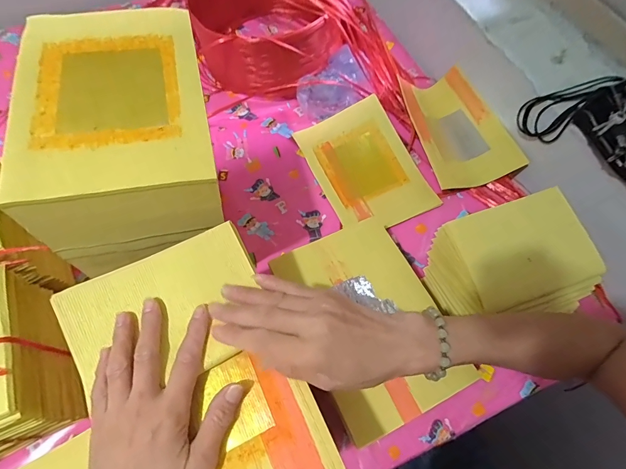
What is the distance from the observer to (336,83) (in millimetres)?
603

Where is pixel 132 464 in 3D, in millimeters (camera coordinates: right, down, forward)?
(-121, 155, 239)

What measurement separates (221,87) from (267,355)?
578 mm

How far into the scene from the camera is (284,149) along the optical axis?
623 millimetres

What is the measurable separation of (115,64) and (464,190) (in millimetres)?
501

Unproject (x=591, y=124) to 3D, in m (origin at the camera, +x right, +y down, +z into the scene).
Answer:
(0.357, -0.141, 0.456)

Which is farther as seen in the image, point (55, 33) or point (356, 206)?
point (356, 206)

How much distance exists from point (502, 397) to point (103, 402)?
44.7 cm

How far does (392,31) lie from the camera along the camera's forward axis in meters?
0.789

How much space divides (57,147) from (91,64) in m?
0.102

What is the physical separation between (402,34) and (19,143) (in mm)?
734

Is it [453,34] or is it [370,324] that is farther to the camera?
[453,34]

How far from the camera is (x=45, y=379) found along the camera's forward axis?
390mm

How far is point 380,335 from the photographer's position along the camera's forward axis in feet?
0.926

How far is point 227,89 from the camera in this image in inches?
26.48

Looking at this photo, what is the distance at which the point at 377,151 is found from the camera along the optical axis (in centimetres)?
61.2

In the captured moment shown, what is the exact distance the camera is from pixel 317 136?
2.062 ft

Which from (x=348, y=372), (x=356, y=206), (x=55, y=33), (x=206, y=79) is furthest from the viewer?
(x=206, y=79)

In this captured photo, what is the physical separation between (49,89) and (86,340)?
227 mm

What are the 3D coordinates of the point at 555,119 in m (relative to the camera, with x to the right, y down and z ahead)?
(0.351, -0.167, 0.517)

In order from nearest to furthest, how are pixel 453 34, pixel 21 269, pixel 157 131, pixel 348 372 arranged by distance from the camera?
pixel 348 372 < pixel 157 131 < pixel 21 269 < pixel 453 34

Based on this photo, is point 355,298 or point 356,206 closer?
point 355,298

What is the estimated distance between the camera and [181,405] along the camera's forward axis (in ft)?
0.880
